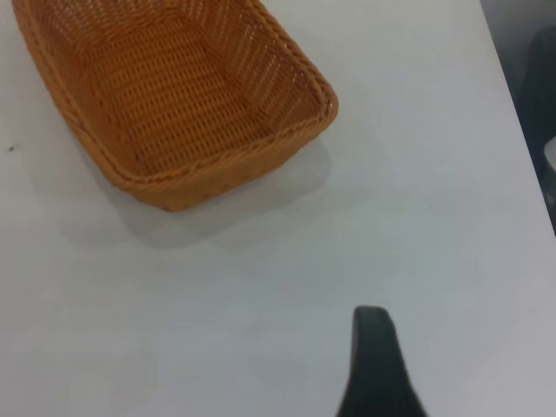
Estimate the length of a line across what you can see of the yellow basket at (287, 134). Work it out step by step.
Physical size ≈ 22.1 cm
Edge pixels: (56, 105), (337, 105)
Size in the image = 337 − 56 = 281 px
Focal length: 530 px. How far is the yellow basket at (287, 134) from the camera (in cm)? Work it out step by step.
Distance = focal length × physical size ÷ size in the image = 530 × 22.1 ÷ 281 = 41.7 cm
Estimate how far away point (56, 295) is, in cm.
42.7
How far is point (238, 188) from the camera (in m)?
0.491
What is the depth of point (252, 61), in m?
0.514
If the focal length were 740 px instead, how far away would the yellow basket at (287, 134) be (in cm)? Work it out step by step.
Distance = focal length × physical size ÷ size in the image = 740 × 22.1 ÷ 281 = 58.2 cm
